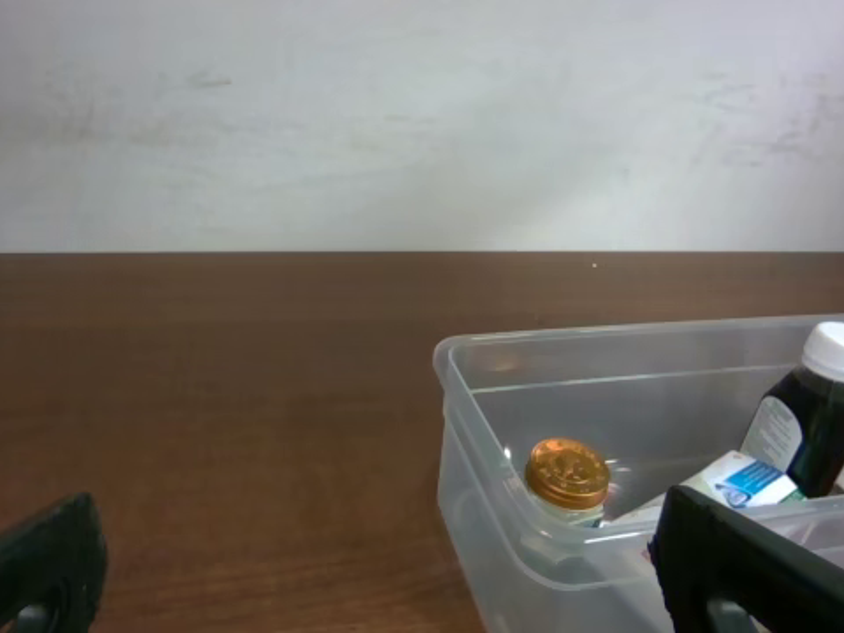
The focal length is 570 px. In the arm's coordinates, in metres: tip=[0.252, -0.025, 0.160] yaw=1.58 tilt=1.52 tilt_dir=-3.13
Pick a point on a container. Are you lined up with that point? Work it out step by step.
Container: pixel (647, 389)
Spot straight below the gripper: below the picture
Error right in the picture ≈ 0.167 m
Error up in the picture ≈ 0.213 m
Picture right, in the arm's axes = (cos(yaw), sin(yaw)) = (cos(1.58), sin(1.58)) = (-0.009, 1.000)
Picture up, in the arm's axes = (-sin(yaw), cos(yaw)) = (-1.000, -0.009)
Move = error right · picture right + error up · picture up = 0.167 · (-0.009, 1.000) + 0.213 · (-1.000, -0.009) = (-0.215, 0.165) m
Target = tip + move = (0.252, -0.025) + (-0.215, 0.165) = (0.037, 0.140) m
Length of the move = √((-0.215)² + 0.165²) = 0.271 m
Lined up (within 0.02 m)? 0.271 ≥ 0.02, so no
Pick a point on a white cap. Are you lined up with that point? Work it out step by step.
White cap: pixel (843, 352)
Spot straight below the gripper: below the picture
Error right in the picture ≈ 0.242 m
Error up in the picture ≈ 0.181 m
Picture right, in the arm's axes = (cos(yaw), sin(yaw)) = (cos(1.58), sin(1.58)) = (-0.009, 1.000)
Picture up, in the arm's axes = (-sin(yaw), cos(yaw)) = (-1.000, -0.009)
Move = error right · picture right + error up · picture up = 0.242 · (-0.009, 1.000) + 0.181 · (-1.000, -0.009) = (-0.183, 0.240) m
Target = tip + move = (0.252, -0.025) + (-0.183, 0.240) = (0.069, 0.215) m
Length of the move = √((-0.183)² + 0.240²) = 0.302 m
Lined up (within 0.02 m)? 0.302 ≥ 0.02, so no
